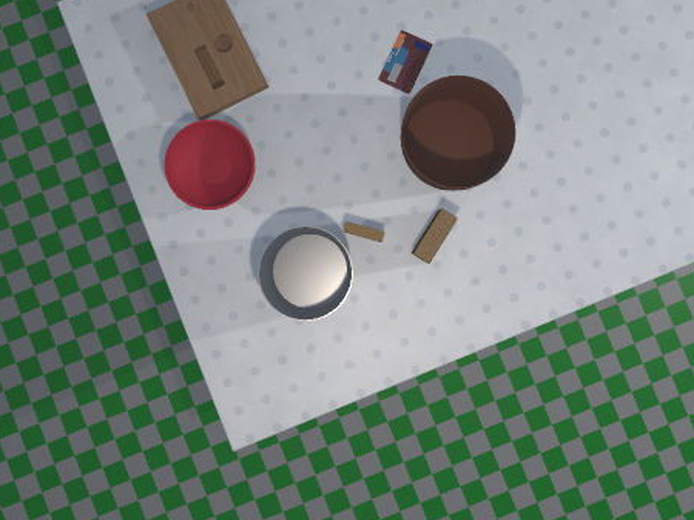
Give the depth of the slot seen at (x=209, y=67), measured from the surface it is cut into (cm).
2.1
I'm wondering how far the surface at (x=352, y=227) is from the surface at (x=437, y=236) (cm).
12.3
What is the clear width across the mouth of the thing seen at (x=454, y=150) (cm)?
15.2
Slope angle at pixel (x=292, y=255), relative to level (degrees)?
0
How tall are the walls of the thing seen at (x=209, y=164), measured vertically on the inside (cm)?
3.6
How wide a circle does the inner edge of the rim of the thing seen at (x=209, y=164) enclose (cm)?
12.4
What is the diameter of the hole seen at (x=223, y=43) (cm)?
2.8
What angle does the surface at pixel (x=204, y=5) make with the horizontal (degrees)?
0
